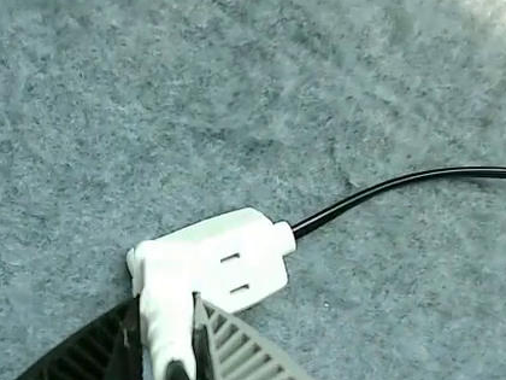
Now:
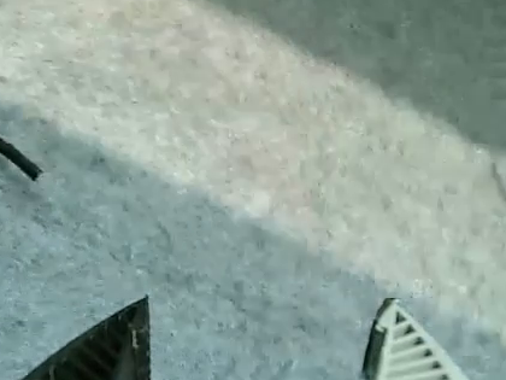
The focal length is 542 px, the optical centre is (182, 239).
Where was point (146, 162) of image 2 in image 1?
out of view
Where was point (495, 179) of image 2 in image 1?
out of view
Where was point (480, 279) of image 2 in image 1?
out of view
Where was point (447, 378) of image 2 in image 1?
on the gripper
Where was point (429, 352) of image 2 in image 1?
on the gripper
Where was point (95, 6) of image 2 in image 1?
out of view
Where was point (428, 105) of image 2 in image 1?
out of view
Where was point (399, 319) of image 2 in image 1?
on the gripper
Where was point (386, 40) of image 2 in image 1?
out of view
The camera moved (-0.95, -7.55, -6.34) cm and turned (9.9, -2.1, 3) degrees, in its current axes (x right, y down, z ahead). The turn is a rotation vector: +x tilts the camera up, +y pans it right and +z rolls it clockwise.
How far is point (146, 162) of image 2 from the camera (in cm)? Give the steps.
Same point in image 1: out of view, so can't triangulate
Estimated depth ≈ 22.8 cm
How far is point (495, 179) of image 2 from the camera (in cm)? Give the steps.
Same point in image 1: out of view, so can't triangulate
Estimated depth ≈ 26.3 cm
